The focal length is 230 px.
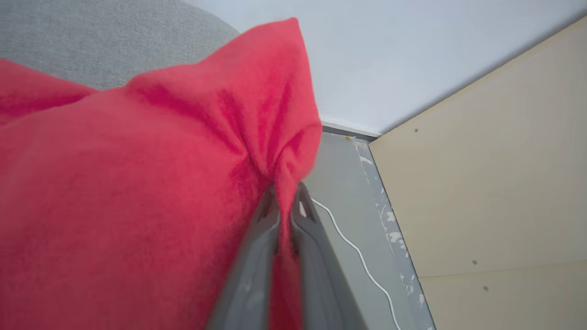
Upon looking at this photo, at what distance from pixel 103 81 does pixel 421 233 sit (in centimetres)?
81.3

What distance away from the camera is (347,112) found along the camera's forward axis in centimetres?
67.8

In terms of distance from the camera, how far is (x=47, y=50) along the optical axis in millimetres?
142

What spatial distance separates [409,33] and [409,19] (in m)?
0.04

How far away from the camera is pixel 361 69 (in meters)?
0.53

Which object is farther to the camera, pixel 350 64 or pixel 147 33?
pixel 350 64

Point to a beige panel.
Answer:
[482, 184]

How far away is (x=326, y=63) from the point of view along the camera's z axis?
501 millimetres

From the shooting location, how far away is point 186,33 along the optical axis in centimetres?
23.4

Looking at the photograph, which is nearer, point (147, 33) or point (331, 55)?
point (147, 33)

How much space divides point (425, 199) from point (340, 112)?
396 mm

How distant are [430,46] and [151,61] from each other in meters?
0.58

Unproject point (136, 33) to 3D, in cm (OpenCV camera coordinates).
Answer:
(-14.0, -13.2, 19.3)

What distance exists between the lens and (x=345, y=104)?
0.64 meters

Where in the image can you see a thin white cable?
(358,251)

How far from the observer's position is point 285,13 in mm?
392

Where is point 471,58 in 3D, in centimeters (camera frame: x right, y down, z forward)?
(46.1, -32.4, 57.0)

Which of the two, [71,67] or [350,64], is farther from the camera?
[350,64]

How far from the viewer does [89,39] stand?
0.16 m
